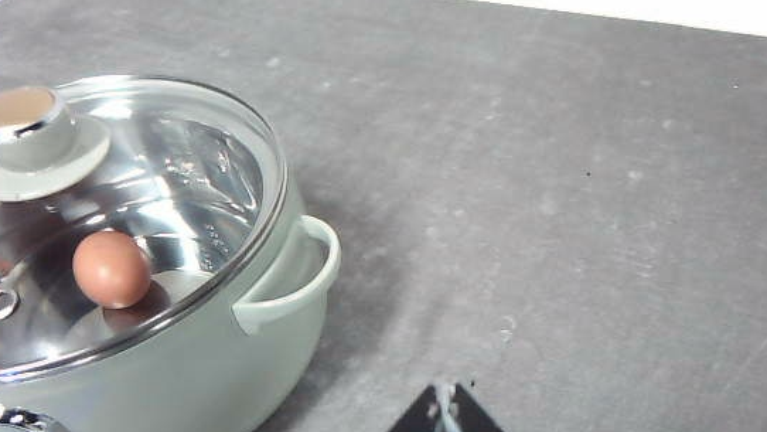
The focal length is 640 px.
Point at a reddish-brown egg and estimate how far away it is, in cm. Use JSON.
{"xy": [112, 266], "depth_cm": 38.4}
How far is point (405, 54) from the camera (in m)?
0.703
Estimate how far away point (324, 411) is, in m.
0.415
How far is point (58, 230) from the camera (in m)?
0.421
